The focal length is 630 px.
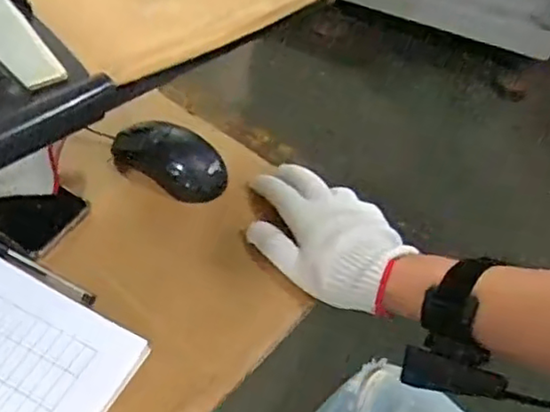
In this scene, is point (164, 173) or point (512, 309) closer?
point (512, 309)

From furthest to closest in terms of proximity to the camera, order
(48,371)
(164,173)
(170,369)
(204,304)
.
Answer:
(164,173) → (204,304) → (170,369) → (48,371)

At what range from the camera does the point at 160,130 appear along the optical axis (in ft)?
1.92

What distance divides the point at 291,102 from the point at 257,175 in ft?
0.23

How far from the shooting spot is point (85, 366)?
43.5 cm

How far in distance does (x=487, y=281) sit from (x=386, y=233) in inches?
4.27

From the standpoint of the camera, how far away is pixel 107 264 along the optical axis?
0.52m

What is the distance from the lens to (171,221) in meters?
0.56

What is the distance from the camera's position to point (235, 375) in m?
0.48

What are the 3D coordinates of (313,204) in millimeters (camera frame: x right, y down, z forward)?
(31, 0, 559)

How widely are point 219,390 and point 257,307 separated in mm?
81

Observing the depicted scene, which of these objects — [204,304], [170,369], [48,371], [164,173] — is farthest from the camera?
[164,173]

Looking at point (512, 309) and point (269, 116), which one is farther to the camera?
point (269, 116)

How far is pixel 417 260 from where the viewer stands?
49.9cm

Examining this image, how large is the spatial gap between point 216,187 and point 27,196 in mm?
166

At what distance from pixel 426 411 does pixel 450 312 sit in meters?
0.19

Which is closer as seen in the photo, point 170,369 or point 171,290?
point 170,369

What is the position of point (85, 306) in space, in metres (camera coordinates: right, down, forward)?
(-0.145, 0.077, 0.466)

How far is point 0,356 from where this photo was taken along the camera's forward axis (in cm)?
42.7

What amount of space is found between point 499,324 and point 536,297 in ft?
0.10

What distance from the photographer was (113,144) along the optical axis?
22.91 inches

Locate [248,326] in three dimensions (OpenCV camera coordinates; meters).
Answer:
(-0.022, 0.097, 0.507)

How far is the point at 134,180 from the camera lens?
57.3 centimetres
